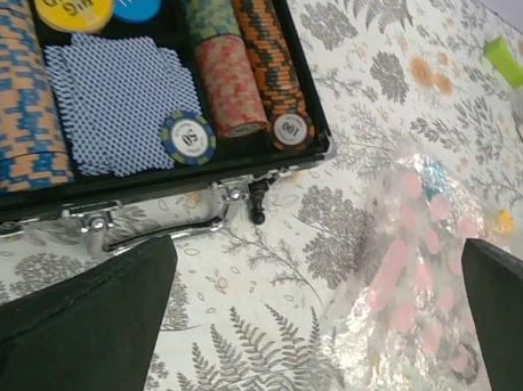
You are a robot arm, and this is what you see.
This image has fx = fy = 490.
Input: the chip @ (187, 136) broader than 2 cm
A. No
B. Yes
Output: B. Yes
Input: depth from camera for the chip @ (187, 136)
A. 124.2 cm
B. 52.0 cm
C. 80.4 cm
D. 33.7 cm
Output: D. 33.7 cm
